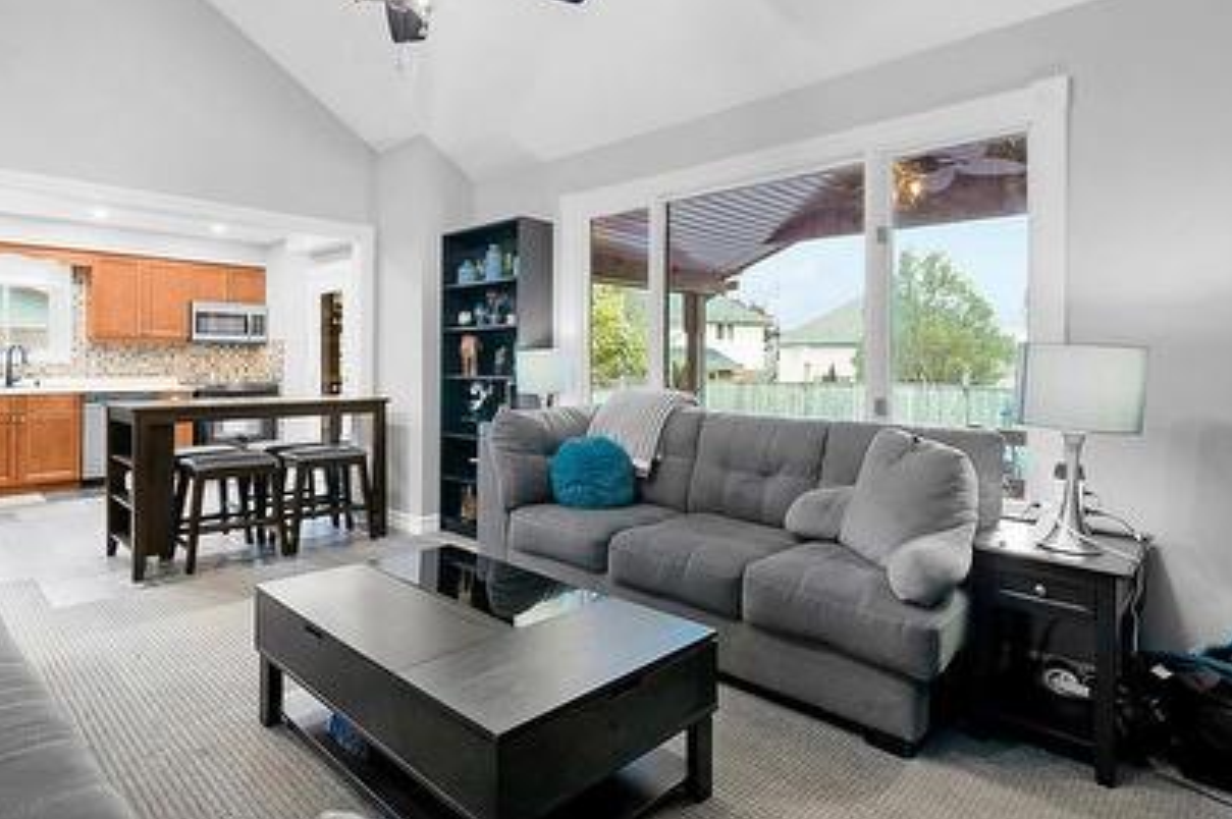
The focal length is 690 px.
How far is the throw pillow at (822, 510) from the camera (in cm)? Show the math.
Endpoints: (784, 529), (851, 487)
Actual size ≈ 30.3 cm
Size in the image = √((851 - 784)² + (529 - 487)²) = 79 px
Depth = focal length · actual size / size in the image = 690 · 30.3 / 79 = 264.6 cm
